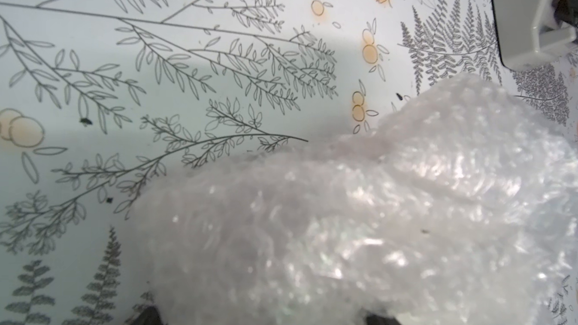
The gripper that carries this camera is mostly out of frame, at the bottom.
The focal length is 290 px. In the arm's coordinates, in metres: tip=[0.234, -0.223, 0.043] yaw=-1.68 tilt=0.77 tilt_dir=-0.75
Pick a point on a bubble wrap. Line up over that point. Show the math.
Bubble wrap: pixel (480, 189)
Going straight down, the gripper lands at: (227, 293)
Error right in the picture ≈ 0.063 m
Error up in the picture ≈ 0.038 m
Picture right, in the arm's axes = (cos(yaw), sin(yaw)) = (cos(-1.68), sin(-1.68)) = (-0.109, -0.994)
Picture up, in the arm's axes = (-sin(yaw), cos(yaw)) = (0.994, -0.109)
Move = error right × picture right + error up × picture up = 0.063 × (-0.109, -0.994) + 0.038 × (0.994, -0.109) = (0.031, -0.067) m
Target = tip + move = (0.234, -0.223) + (0.031, -0.067) = (0.265, -0.290) m
Distance to move = √(0.031² + (-0.067)²) = 0.074 m
Lined up before the move (within 0.02 m)? 0.074 ≥ 0.02, so no
